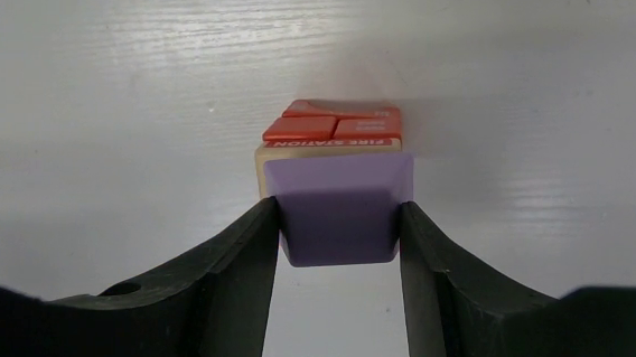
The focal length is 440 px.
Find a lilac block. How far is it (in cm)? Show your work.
Position in the image: (339, 202)
Edges: (338, 156), (345, 263)
Size in pixels = √((345 - 338)² + (263 - 156)²) = 107 px
True size ≈ 3.5 cm
Depth = focal length · true size / size in pixels = 440 · 3.5 / 107 = 14.4 cm
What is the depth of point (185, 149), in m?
0.259
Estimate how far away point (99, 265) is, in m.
0.288
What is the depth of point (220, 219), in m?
0.272
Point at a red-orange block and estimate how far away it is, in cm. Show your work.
Position in the image: (287, 129)
Edges: (268, 128), (334, 128)
Size in pixels = 334 - 268 = 66 px
True size ≈ 3.0 cm
Depth = focal length · true size / size in pixels = 440 · 3.0 / 66 = 20.0 cm
